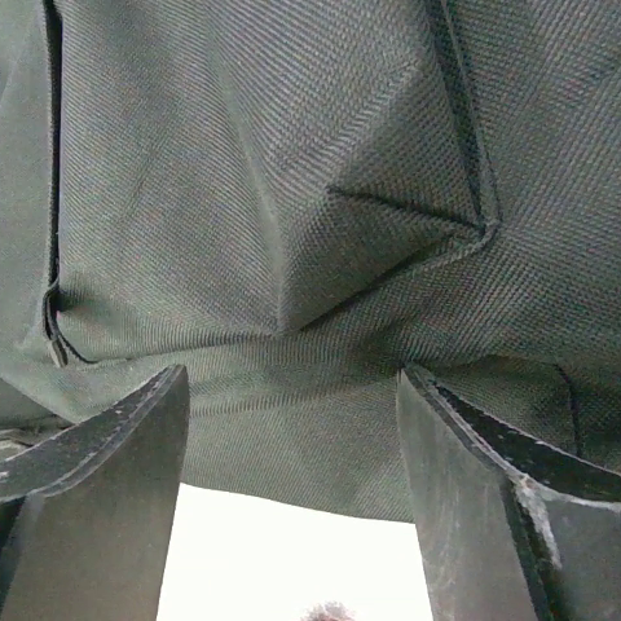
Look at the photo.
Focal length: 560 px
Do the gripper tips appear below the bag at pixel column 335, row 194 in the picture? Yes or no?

Yes.

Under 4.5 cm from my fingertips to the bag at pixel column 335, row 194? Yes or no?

No.

